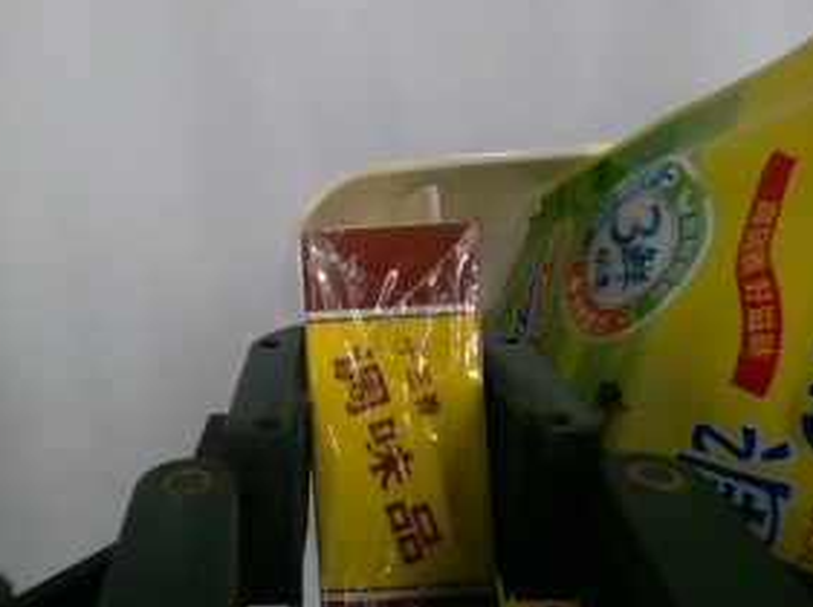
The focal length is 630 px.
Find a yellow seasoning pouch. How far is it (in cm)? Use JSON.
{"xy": [389, 276], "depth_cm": 9.0}
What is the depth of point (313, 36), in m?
0.212
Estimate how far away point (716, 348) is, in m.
0.107
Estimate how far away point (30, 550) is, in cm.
21.0
